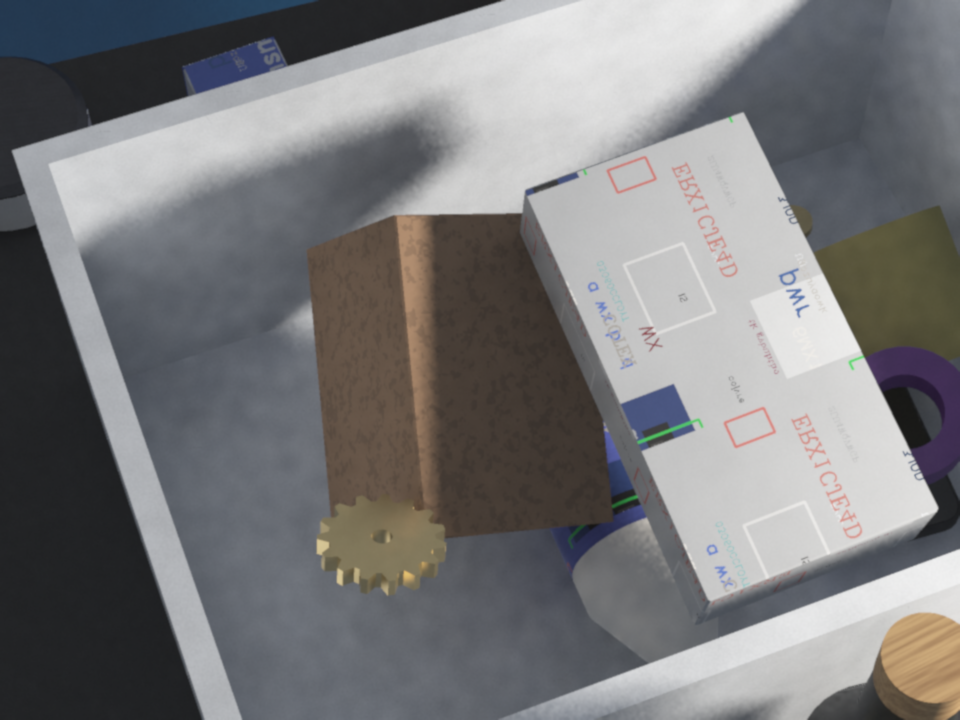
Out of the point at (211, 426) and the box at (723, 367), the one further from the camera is the point at (211, 426).
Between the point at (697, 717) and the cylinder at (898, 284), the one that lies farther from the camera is the cylinder at (898, 284).
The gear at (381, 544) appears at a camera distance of 0.783 meters.
